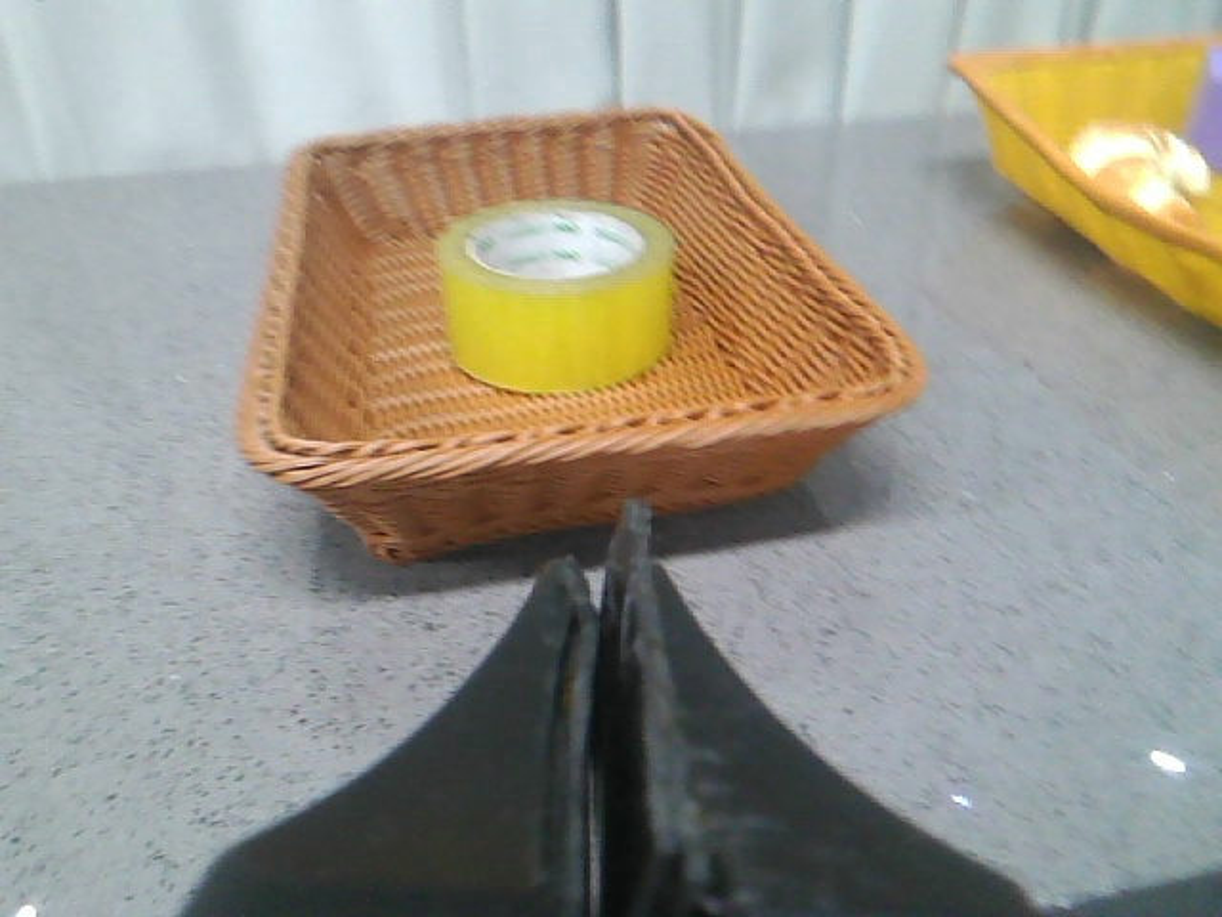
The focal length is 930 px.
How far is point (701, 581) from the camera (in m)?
0.34
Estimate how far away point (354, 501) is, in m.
0.31
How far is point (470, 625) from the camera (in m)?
0.33
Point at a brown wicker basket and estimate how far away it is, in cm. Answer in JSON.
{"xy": [575, 449], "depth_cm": 30.0}
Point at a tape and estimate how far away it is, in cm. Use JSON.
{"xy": [556, 295], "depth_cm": 39.3}
